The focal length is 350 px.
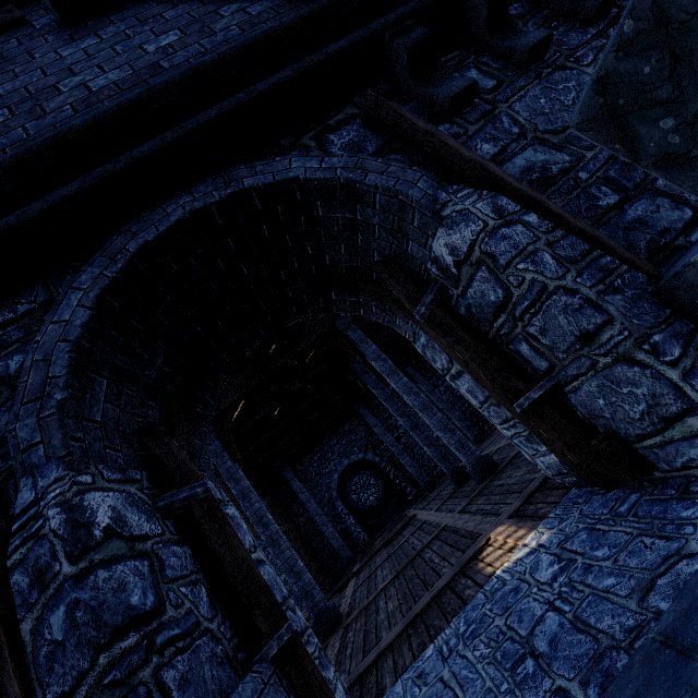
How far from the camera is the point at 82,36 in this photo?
307cm

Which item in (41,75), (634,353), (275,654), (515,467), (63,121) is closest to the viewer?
(634,353)

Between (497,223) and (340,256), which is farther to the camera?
(340,256)

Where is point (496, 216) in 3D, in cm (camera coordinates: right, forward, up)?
(98, 230, 87)

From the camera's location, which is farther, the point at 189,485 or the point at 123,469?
the point at 189,485

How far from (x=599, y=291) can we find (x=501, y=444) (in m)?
9.67

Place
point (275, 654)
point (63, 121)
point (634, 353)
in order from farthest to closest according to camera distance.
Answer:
point (63, 121) > point (275, 654) > point (634, 353)

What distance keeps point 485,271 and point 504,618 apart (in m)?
2.55

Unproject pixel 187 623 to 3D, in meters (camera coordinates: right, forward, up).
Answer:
(-0.88, 1.89, -1.49)

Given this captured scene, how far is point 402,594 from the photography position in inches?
211

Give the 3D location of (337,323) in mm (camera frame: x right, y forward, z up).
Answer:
(-321, 9781, 718)

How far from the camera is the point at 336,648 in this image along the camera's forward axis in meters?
5.64

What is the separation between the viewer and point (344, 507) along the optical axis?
1808 cm

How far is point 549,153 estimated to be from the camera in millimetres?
2797

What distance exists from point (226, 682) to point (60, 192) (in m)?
3.15

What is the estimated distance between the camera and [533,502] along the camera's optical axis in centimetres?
432

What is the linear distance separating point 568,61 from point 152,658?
17.4 ft

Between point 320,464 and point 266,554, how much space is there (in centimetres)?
505

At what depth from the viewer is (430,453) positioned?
35.0ft

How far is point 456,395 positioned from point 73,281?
65.3 ft

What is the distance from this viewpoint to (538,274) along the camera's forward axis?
2.18 meters

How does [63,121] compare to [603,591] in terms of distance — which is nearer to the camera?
[603,591]

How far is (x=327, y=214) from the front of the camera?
3.06 m
